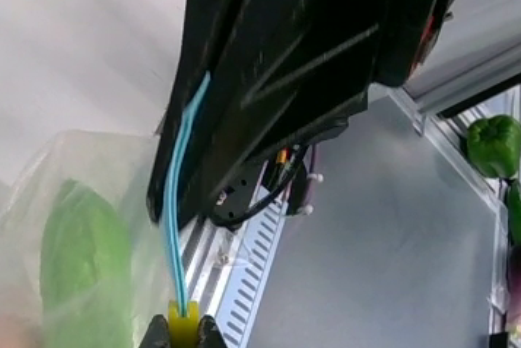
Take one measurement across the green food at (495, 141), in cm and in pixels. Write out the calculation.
Real size ≈ 9.1 cm
Edge pixels: (495, 117), (495, 177)
Size in the image = 177 − 117 = 60 px
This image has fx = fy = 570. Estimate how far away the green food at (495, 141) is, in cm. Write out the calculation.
Depth = focal length × real size ÷ size in the image = 570 × 9.1 ÷ 60 = 86.5 cm
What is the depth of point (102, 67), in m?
0.48
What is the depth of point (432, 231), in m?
0.74
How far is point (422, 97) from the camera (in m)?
0.80
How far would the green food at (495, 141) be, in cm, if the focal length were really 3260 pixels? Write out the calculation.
Depth = focal length × real size ÷ size in the image = 3260 × 9.1 ÷ 60 = 494.4 cm
